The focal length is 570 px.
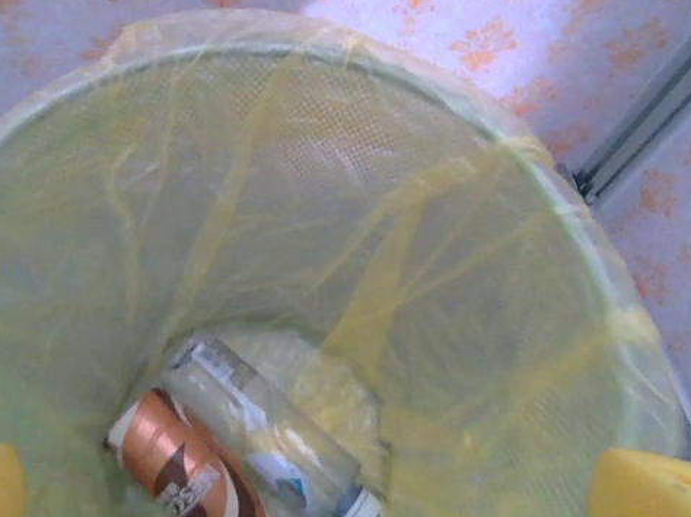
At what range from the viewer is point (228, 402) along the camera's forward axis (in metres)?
0.417

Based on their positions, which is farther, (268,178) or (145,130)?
(268,178)

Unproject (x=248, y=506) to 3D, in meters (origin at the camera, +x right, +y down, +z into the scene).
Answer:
(-0.066, 0.168, 0.382)

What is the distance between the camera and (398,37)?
44.8 cm

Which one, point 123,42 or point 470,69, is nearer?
point 123,42

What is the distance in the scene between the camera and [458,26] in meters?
0.451

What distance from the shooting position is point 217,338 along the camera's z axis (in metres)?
0.455

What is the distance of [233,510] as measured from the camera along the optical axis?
1.228 ft

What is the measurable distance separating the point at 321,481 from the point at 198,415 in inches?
3.97

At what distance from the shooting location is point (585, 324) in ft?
0.744

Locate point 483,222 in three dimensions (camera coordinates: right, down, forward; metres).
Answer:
(0.064, -0.017, 0.273)

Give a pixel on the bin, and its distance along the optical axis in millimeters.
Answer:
(499, 278), 278 millimeters

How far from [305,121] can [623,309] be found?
168 millimetres

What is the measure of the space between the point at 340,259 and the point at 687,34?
1.264ft

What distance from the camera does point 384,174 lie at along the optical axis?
11.88 inches

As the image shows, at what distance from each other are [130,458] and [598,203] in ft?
1.862

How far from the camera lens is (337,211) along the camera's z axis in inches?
13.26

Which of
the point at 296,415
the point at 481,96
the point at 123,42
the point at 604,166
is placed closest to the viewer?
the point at 123,42
